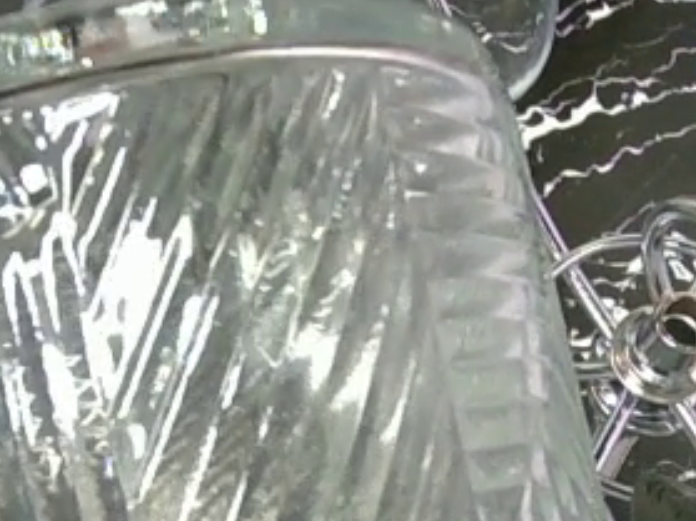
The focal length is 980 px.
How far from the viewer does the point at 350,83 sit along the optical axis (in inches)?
3.05

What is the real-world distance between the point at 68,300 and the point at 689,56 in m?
0.60

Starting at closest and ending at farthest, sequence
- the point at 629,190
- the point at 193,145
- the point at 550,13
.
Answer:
the point at 193,145 → the point at 550,13 → the point at 629,190

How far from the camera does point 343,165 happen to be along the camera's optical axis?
7.6 centimetres

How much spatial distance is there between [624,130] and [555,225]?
7.7 centimetres

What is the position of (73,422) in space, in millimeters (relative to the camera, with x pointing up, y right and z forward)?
(-12, -20, 69)

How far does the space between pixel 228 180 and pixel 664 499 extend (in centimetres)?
8.4

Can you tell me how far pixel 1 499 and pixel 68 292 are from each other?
0.62 inches

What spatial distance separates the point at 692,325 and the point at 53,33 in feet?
0.44

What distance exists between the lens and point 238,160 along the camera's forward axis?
7.3cm

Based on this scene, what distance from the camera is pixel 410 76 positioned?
79 millimetres

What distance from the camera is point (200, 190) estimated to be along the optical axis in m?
0.07

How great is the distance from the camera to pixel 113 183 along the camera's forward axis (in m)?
0.07

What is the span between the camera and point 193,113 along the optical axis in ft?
0.24

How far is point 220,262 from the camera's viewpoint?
0.07 m

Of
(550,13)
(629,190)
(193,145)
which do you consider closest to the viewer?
(193,145)

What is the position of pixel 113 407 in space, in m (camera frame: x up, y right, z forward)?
(-0.010, -0.017, 0.069)

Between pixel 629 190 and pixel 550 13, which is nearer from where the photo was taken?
pixel 550 13

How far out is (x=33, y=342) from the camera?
6.9 centimetres

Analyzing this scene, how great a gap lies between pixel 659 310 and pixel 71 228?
5.08 inches

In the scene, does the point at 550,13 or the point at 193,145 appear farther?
the point at 550,13

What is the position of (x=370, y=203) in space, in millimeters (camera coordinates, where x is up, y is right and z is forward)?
(4, 2, 75)
